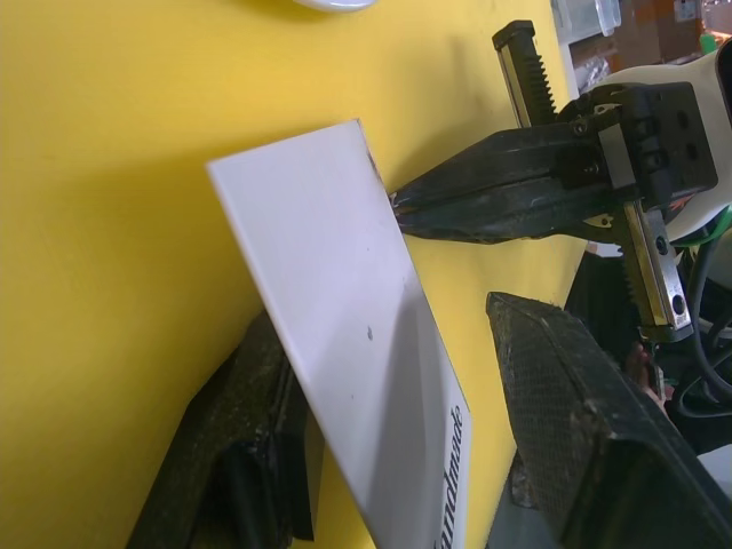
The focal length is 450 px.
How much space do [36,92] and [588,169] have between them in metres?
0.131

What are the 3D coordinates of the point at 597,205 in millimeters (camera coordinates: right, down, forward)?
(69, -20, 135)

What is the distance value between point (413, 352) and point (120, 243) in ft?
0.180

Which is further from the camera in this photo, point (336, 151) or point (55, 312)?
point (336, 151)

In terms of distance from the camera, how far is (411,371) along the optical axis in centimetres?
8.5

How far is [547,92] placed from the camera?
17.5 centimetres

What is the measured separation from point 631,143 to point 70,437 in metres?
0.148

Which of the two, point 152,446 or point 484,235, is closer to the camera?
point 152,446

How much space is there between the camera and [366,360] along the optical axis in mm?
68

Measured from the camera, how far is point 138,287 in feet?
0.223

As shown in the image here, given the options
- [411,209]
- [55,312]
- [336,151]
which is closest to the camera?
[55,312]

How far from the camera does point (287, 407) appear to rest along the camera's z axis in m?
0.061

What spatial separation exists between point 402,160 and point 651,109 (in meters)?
0.073

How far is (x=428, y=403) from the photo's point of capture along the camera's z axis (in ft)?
0.291

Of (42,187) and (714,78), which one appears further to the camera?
(714,78)

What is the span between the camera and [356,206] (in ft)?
0.277

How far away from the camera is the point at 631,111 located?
0.129m

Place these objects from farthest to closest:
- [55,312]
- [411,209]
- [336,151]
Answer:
1. [411,209]
2. [336,151]
3. [55,312]

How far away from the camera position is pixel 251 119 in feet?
0.291

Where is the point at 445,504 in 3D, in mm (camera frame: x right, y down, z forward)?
(14, 44, 85)

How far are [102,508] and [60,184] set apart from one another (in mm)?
46

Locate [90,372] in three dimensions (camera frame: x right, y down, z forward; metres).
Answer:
(-0.039, 0.014, 0.063)

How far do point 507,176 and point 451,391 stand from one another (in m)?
0.059
